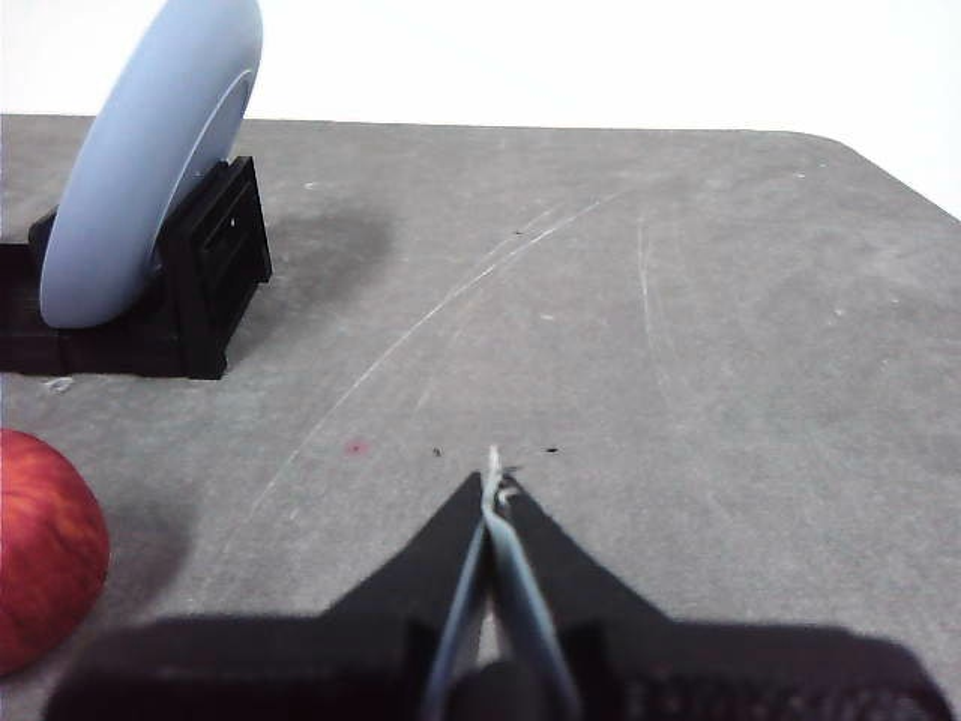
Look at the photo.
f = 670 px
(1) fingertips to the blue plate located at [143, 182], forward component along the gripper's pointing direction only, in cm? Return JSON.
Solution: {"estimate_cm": 16.2}
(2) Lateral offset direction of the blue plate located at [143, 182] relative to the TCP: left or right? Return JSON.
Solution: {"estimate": "left"}
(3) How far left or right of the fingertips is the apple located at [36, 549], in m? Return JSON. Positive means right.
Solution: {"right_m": -0.130}
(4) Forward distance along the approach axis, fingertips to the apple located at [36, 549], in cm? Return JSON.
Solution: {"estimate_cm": 4.6}
